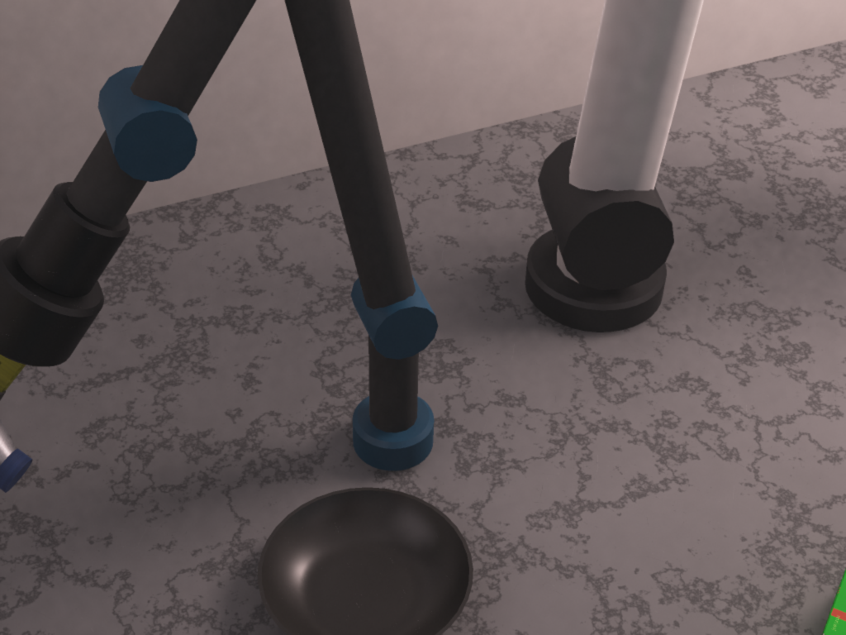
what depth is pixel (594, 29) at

1.484 m

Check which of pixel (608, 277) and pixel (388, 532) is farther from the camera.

pixel (608, 277)

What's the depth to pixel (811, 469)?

1.118 m

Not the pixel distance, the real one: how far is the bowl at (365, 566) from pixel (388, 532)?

0.035 m

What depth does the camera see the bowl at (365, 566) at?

1.026 m

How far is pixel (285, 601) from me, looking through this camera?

0.987 m

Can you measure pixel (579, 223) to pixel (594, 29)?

0.406 m

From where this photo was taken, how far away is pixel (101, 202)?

0.848 m

